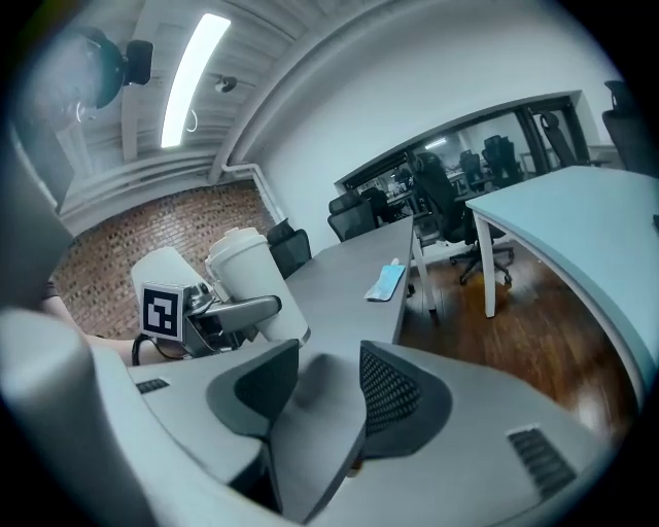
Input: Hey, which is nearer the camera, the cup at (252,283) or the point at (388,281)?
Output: the cup
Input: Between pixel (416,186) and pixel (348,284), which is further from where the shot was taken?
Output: pixel (416,186)
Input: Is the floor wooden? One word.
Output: Yes
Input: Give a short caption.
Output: Gripper view of an office with desks and chairs
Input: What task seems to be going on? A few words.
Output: Handling a white cup with grippers
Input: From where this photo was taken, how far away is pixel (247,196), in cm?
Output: 234.3 cm
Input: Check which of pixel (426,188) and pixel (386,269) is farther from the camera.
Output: pixel (426,188)
